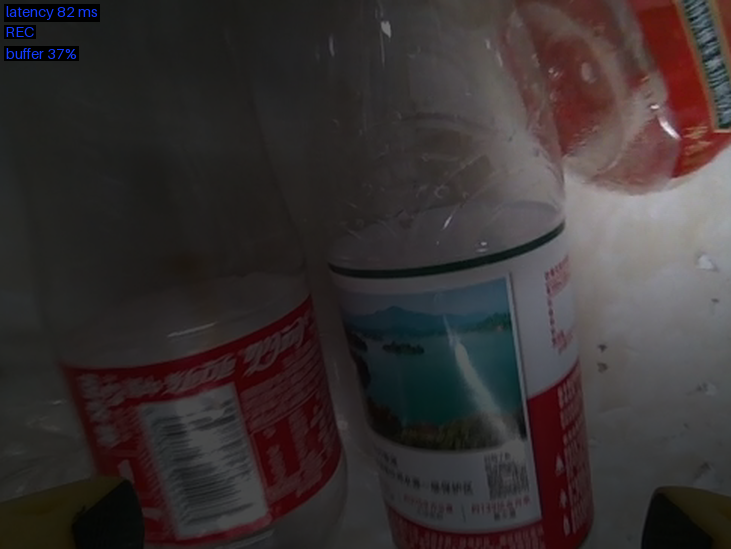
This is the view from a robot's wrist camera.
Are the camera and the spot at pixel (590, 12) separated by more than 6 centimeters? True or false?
True.
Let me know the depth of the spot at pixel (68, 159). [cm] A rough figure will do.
16 centimeters.
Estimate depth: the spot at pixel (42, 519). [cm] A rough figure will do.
8 centimeters.
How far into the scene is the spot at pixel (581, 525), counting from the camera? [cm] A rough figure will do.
16 centimeters.
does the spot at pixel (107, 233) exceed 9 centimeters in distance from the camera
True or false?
True.
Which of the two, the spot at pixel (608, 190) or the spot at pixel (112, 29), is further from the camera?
The spot at pixel (608, 190).
